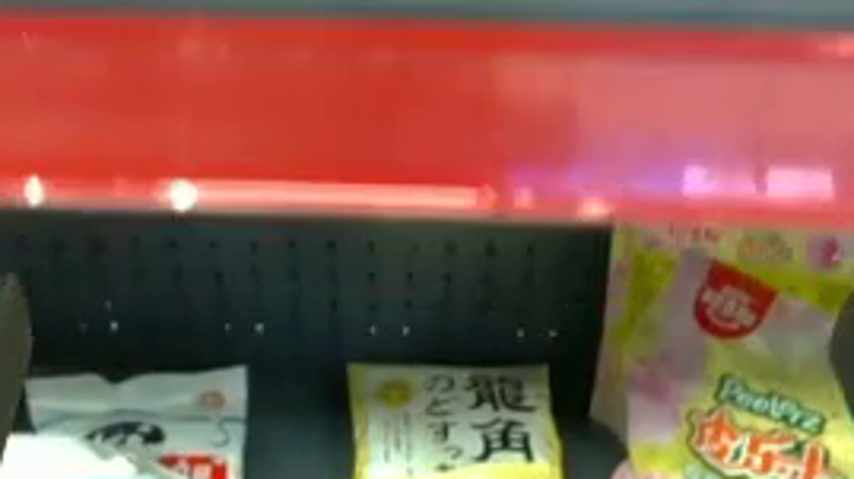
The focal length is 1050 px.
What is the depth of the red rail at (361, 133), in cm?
20.6
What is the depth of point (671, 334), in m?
0.502
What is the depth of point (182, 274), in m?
0.632
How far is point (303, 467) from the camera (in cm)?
62.5
